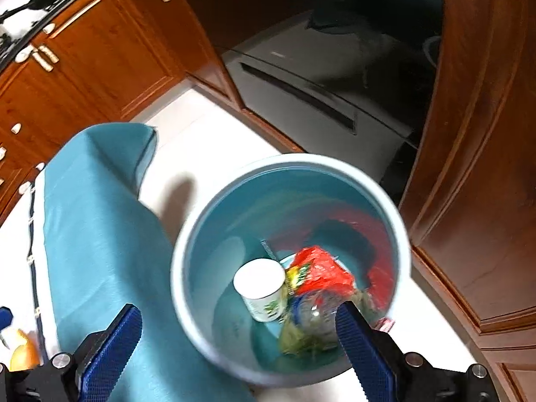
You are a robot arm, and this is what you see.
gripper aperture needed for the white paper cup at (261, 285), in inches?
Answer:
3
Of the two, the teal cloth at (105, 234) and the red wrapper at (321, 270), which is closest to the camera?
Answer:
teal cloth
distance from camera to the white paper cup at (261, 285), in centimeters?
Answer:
36
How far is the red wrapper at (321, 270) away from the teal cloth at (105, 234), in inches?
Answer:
12
